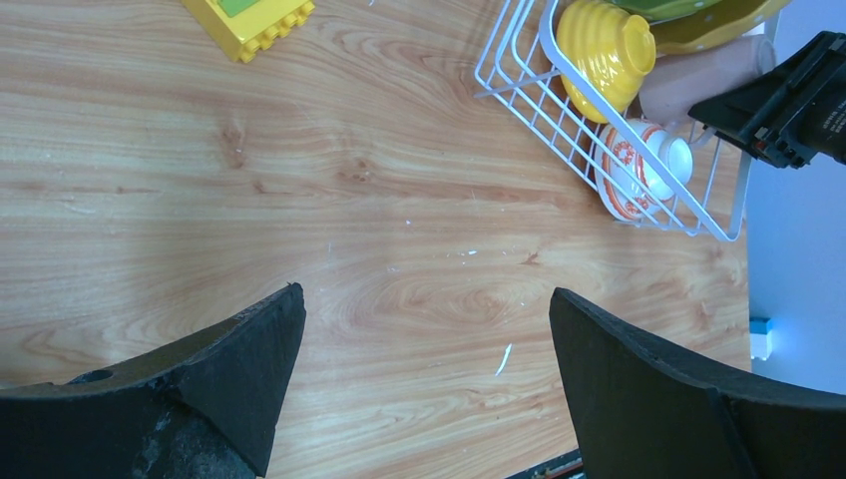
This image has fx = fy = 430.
tool tip to the yellow bowl near (604, 37) along axis (centimeters) = 31.9
sideways offset of the yellow bowl near (604, 37) from fingertips (centimeters; positive means left) = -16.1
